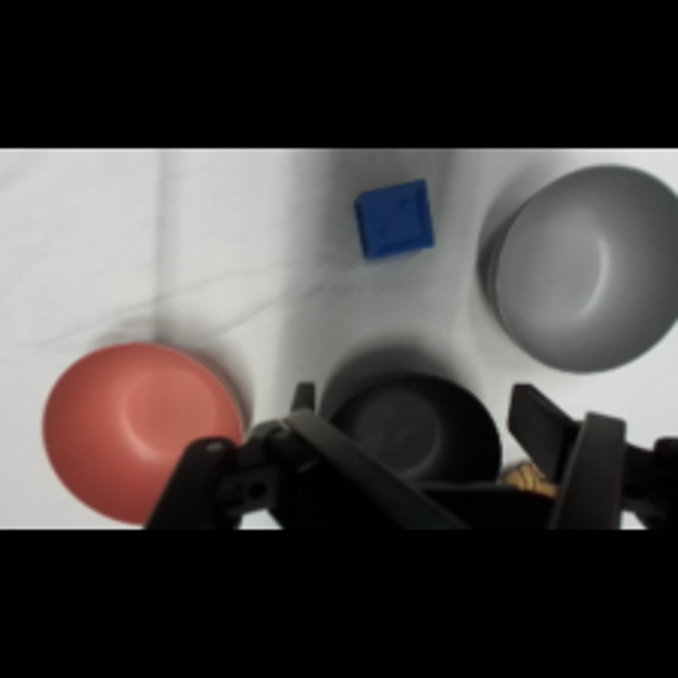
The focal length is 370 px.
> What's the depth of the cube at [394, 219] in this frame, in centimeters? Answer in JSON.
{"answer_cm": 31.2}
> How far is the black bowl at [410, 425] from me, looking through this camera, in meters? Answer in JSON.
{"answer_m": 0.395}
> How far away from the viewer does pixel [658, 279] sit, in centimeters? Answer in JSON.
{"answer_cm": 34.3}
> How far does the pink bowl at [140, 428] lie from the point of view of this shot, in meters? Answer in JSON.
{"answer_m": 0.382}
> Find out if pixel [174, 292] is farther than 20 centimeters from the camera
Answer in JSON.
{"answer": true}
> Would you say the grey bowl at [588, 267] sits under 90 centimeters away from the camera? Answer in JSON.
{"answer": true}
